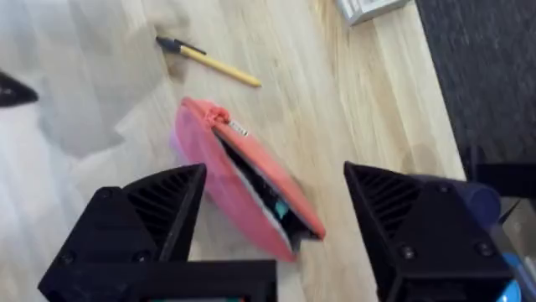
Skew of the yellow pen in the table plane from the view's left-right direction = 20°
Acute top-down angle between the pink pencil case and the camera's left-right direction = 46°
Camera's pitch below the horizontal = 77°
